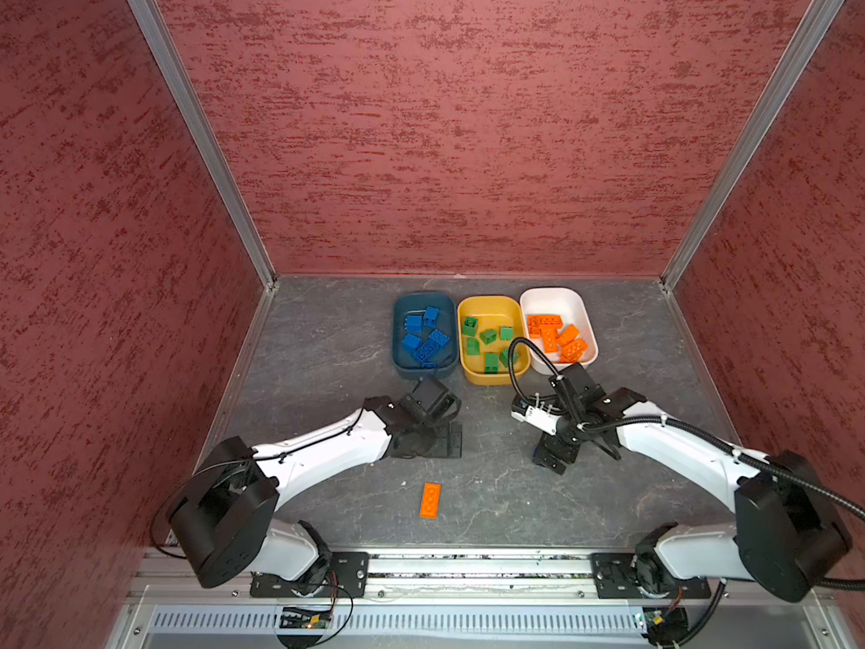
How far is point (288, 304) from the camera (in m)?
1.186
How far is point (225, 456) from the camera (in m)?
0.451
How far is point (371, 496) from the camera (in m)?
0.854
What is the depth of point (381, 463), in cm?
89.4
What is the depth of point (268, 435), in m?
0.935
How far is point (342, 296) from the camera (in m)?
1.199
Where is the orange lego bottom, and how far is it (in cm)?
(431, 495), 84.4 cm
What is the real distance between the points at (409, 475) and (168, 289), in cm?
61.8
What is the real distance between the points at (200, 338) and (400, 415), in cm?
60.2
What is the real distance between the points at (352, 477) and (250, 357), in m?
0.445
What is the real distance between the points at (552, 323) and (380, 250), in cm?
52.2
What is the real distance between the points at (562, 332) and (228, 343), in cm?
85.9
